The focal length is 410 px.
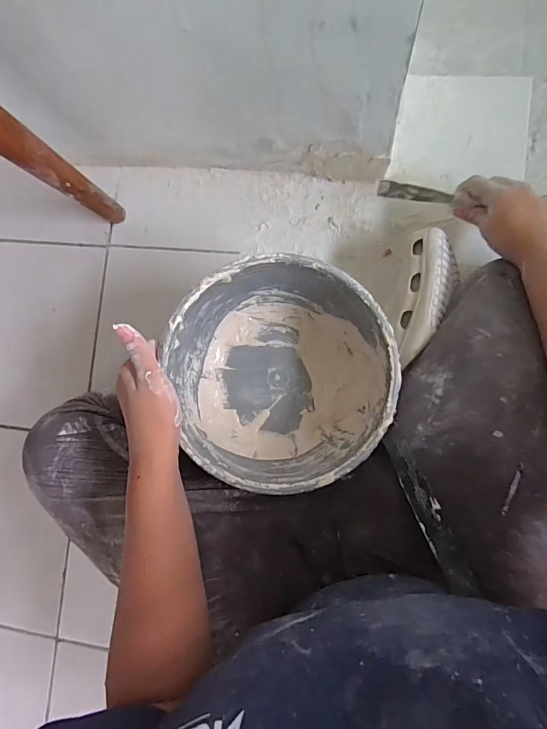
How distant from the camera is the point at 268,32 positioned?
366 mm

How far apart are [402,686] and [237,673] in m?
0.099

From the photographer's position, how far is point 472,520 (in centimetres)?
38.5

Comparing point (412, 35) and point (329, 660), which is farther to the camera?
point (412, 35)

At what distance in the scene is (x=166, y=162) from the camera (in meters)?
0.610

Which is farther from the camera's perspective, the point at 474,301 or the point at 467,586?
the point at 474,301

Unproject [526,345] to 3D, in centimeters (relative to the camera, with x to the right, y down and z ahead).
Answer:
(25.3, -1.9, 40.9)

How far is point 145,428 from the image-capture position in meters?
0.372

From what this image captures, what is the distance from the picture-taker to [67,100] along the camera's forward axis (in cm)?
50.3

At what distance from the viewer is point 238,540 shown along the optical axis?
42.5 centimetres

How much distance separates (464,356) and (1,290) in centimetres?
69.8

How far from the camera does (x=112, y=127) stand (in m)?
0.545

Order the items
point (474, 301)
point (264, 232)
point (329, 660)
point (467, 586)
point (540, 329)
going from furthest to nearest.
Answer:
1. point (264, 232)
2. point (474, 301)
3. point (540, 329)
4. point (467, 586)
5. point (329, 660)

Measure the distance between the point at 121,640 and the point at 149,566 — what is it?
0.067 m

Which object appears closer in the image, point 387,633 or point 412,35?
point 387,633

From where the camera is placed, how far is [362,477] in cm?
41.4

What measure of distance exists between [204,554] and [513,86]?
72.4 cm

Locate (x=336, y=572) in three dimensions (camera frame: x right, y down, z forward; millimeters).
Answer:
(61, 203, 400)

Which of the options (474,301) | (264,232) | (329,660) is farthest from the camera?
(264,232)

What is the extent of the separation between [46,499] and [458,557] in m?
0.435

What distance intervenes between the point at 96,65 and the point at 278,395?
1.372ft

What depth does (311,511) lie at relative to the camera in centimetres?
41.8

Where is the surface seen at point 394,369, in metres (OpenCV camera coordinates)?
(0.121, 0.005, 0.409)
